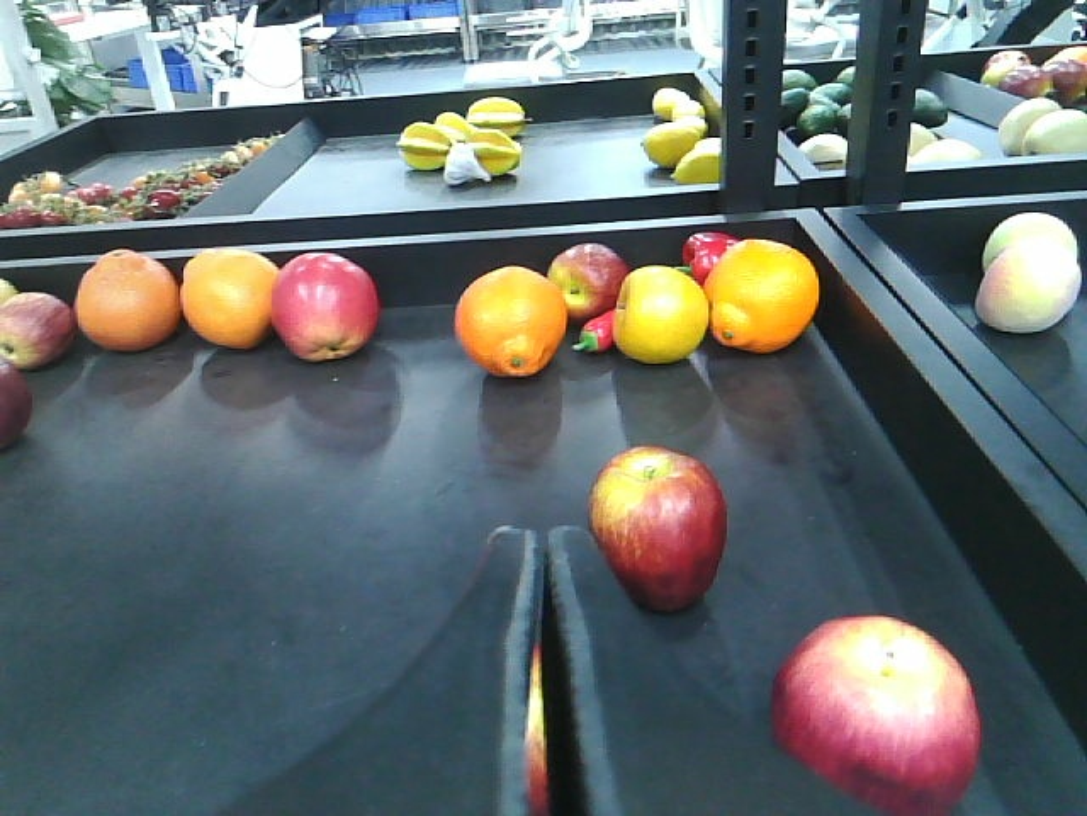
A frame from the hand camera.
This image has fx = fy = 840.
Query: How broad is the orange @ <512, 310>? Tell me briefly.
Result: 9.2 centimetres wide.
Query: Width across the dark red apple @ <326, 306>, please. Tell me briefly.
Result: 9.3 centimetres wide.
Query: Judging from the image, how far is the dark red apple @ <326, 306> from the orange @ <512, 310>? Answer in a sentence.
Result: I'd say 17.4 centimetres.
